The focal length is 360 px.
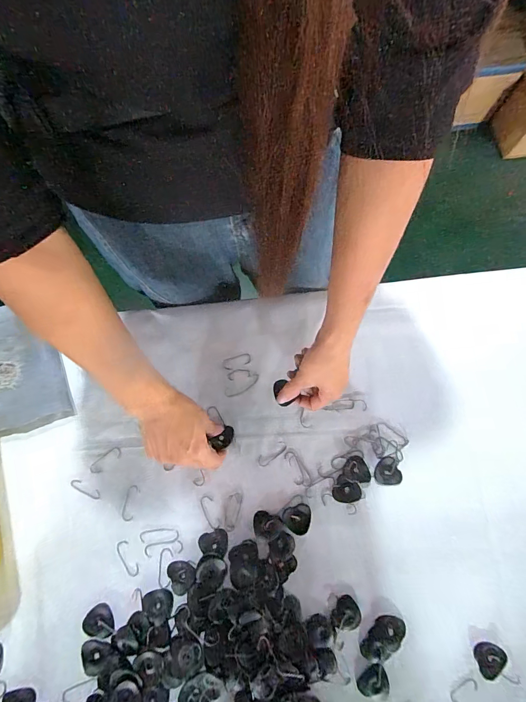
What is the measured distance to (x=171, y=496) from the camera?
1.506ft

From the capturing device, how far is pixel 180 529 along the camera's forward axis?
451mm

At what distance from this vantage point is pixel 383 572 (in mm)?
447

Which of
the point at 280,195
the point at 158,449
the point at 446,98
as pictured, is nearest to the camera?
the point at 446,98

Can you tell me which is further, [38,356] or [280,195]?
[38,356]

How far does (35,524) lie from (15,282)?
1.100 ft

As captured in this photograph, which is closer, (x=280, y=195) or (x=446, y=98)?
(x=446, y=98)

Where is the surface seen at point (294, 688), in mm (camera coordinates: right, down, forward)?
(36, 376, 399)

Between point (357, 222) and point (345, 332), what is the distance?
0.346ft

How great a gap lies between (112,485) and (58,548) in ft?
0.308

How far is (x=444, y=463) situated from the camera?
1.574 feet

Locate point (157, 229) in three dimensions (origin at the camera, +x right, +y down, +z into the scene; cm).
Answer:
(-10.6, -12.1, 35.7)

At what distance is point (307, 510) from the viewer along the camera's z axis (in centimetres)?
45.8

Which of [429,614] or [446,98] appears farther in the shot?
[429,614]

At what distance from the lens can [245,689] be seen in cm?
40.0

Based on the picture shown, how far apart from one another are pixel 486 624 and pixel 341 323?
41.4 centimetres

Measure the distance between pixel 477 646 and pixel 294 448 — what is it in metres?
0.315

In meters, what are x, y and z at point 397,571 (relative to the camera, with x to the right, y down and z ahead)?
(0.168, 0.274, 0.447)

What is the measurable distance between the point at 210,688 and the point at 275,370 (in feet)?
1.226

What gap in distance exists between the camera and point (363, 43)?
0.761ft

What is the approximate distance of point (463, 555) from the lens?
1.481 ft

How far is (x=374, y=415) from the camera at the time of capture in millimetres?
486

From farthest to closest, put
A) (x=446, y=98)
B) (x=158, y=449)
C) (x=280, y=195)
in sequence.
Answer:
(x=158, y=449)
(x=280, y=195)
(x=446, y=98)
